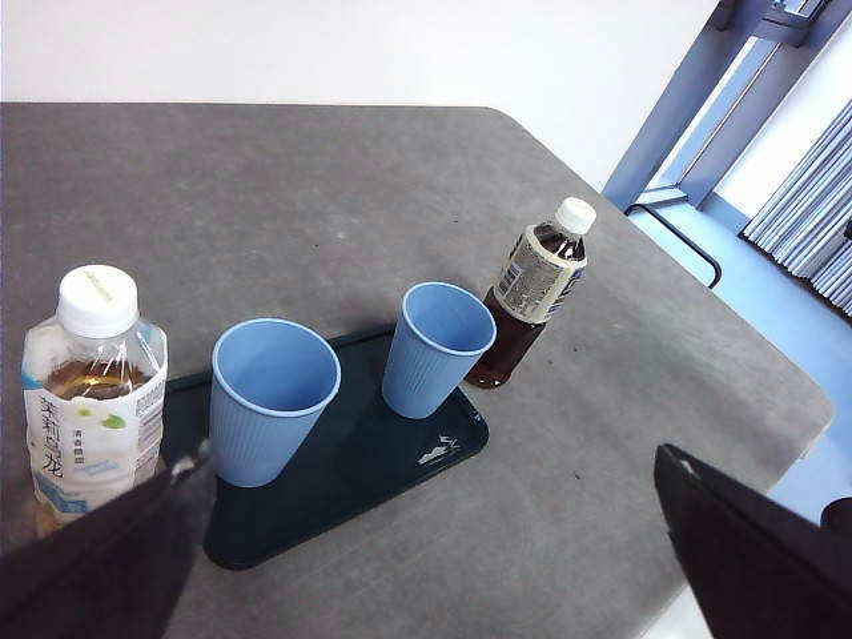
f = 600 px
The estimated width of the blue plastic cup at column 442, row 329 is 3 inches.
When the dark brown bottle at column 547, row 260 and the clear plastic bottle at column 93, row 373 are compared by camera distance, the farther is the dark brown bottle.
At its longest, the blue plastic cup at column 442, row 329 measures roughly 5 inches.
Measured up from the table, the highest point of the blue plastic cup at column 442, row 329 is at 4 inches.
